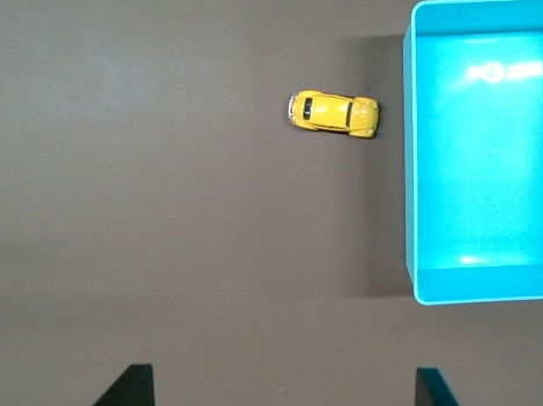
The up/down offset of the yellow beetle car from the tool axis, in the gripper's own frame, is 14 centimetres up.
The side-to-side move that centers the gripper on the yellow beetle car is 1 centimetre right.
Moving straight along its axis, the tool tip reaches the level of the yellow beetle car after 39 centimetres.
